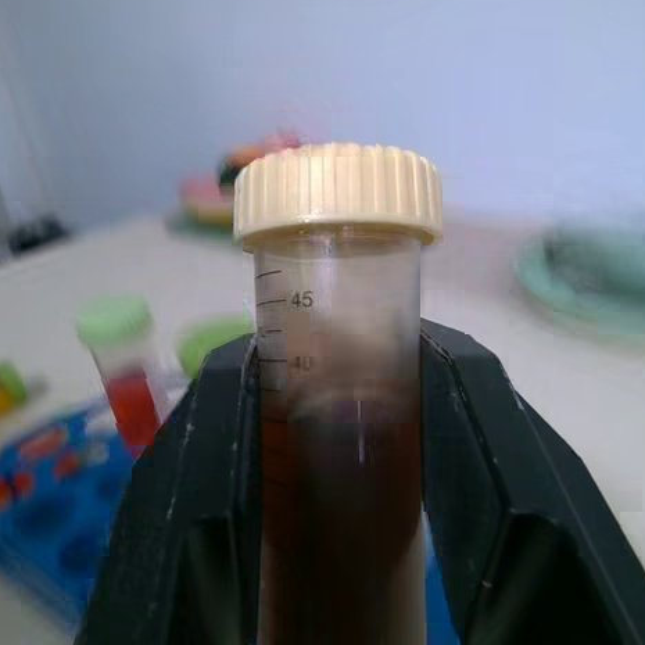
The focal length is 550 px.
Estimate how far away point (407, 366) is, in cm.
8.4
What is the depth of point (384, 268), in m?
0.08
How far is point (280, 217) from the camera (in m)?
0.08
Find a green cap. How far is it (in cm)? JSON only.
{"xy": [113, 319], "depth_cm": 25.1}
